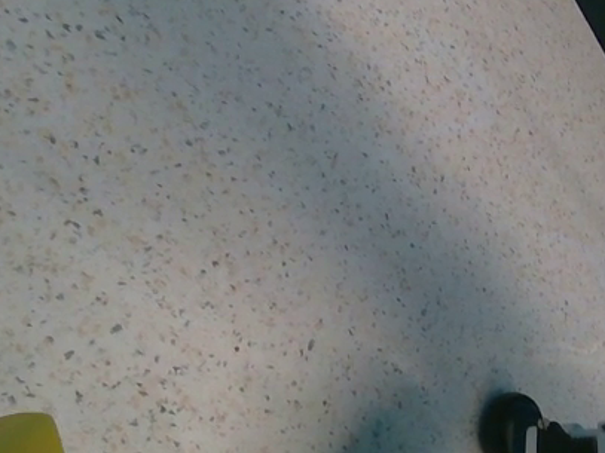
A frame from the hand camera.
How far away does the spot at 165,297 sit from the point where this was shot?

23.5 cm

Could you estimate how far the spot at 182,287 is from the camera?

24.0 cm

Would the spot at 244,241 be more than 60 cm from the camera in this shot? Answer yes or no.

No

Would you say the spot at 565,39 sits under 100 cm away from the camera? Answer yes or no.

Yes

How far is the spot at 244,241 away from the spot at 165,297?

4.5 cm

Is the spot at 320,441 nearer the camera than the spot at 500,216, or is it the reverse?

The spot at 320,441

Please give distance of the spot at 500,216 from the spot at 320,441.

20.5 cm

